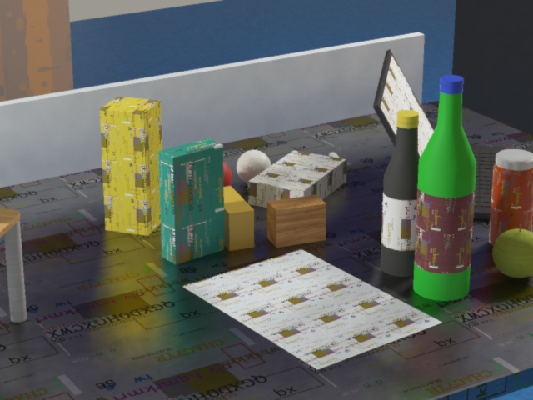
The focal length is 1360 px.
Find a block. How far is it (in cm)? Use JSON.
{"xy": [296, 221], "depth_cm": 199.9}
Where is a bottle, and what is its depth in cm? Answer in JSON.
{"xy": [445, 202], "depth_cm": 178.5}
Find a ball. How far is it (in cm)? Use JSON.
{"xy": [251, 164], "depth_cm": 221.0}
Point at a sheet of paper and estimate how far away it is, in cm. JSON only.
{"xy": [311, 307], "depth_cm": 181.7}
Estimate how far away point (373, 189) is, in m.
2.222
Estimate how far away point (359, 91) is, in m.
2.669
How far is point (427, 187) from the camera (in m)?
1.790
